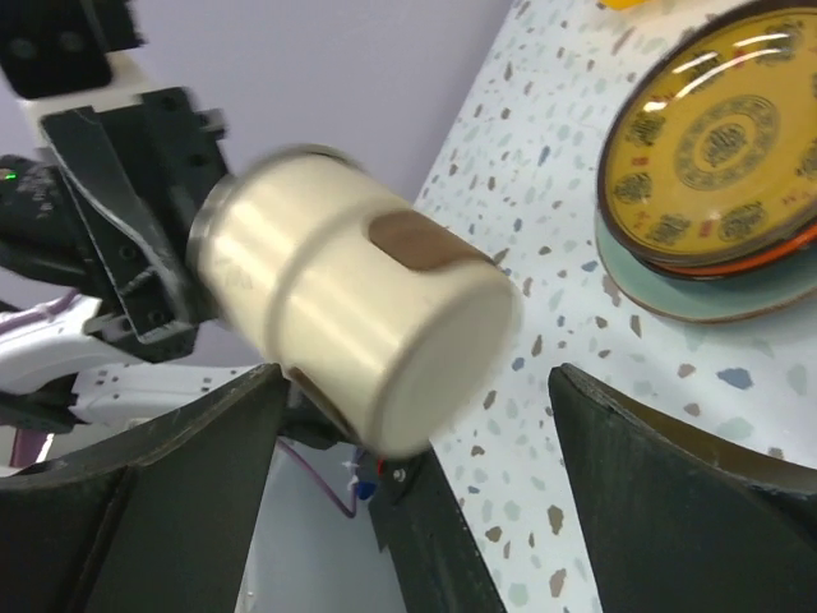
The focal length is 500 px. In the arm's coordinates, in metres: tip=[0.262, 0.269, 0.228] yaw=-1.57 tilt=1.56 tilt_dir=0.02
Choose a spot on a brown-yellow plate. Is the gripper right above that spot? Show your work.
Brown-yellow plate: pixel (707, 173)
Going straight down, the gripper lands at: (413, 374)
Offset right in the image ≈ 0.050 m
Offset up in the image ≈ 0.156 m
Image right, in the arm's axes = (cos(yaw), sin(yaw)) = (cos(-1.57), sin(-1.57)) = (0.001, -1.000)
Image up, in the arm's axes = (-sin(yaw), cos(yaw)) = (1.000, 0.001)
Move = offset right × image right + offset up × image up = 0.050 × (0.001, -1.000) + 0.156 × (1.000, 0.001) = (0.156, -0.050) m
Target = tip + move = (0.262, 0.269) + (0.156, -0.050) = (0.418, 0.219) m
Distance to move = √(0.156² + (-0.050)²) = 0.164 m
Lined up (within 0.02 m)? 0.164 ≥ 0.02, so no
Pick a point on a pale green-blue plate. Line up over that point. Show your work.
Pale green-blue plate: pixel (733, 299)
Going straight down, the gripper lands at: (413, 374)
Offset right in the image ≈ 0.025 m
Offset up in the image ≈ 0.091 m
Image right, in the arm's axes = (cos(yaw), sin(yaw)) = (cos(-1.57), sin(-1.57)) = (0.001, -1.000)
Image up, in the arm's axes = (-sin(yaw), cos(yaw)) = (1.000, 0.001)
Move = offset right × image right + offset up × image up = 0.025 × (0.001, -1.000) + 0.091 × (1.000, 0.001) = (0.091, -0.025) m
Target = tip + move = (0.262, 0.269) + (0.091, -0.025) = (0.353, 0.244) m
Distance to move = √(0.091² + (-0.025)²) = 0.094 m
Lined up before the move (within 0.02 m)? 0.094 ≥ 0.02, so no
